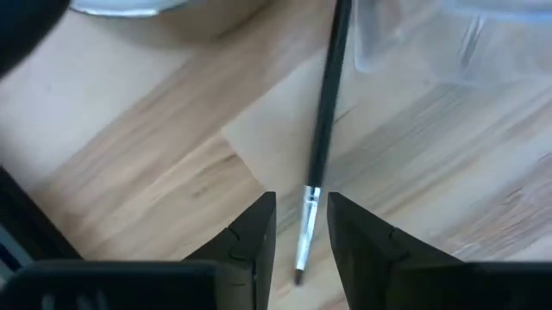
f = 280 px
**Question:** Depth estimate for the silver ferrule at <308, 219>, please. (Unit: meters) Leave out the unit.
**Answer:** 0.134

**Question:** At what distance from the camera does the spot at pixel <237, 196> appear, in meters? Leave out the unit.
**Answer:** 0.135

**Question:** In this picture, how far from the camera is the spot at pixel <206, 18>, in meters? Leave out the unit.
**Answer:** 0.121

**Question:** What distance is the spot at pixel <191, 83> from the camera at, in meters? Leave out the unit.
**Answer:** 0.127

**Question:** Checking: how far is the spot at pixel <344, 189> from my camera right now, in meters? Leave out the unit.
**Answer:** 0.131

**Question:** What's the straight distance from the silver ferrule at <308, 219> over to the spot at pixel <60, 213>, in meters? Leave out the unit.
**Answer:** 0.128

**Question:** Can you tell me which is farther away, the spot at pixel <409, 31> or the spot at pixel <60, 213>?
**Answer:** spot at pixel <60, 213>

